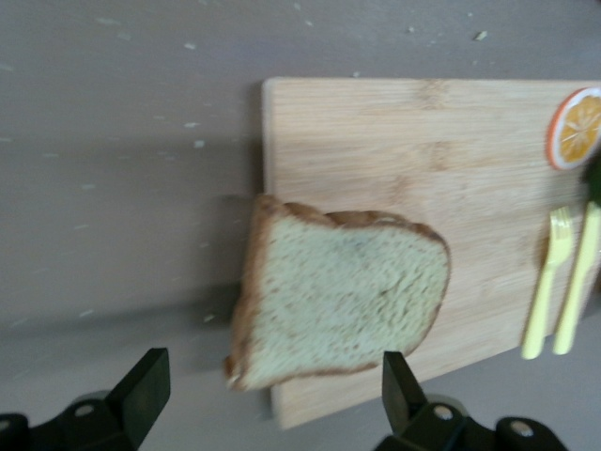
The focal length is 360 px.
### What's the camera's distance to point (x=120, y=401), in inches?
4.4 in

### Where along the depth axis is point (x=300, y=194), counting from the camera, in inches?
8.0 in

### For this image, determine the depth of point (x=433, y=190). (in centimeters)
23.7 cm

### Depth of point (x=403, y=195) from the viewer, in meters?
0.230 m

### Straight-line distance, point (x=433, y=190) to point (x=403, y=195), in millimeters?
23 mm

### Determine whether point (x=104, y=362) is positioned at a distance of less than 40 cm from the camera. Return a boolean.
true

